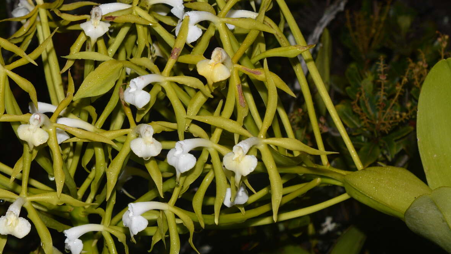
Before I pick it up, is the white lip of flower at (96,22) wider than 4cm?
No

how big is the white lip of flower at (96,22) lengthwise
Around 3.6cm

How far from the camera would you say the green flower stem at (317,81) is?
Around 54.4cm

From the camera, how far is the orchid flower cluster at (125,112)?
Around 50.8cm

